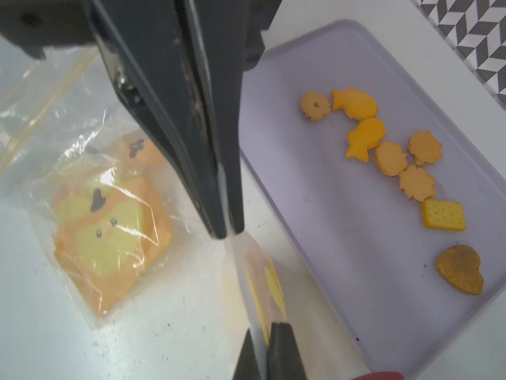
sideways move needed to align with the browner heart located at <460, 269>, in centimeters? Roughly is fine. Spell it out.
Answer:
Twenty-two centimetres right
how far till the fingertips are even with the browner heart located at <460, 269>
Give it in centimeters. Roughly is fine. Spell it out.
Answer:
Fifteen centimetres
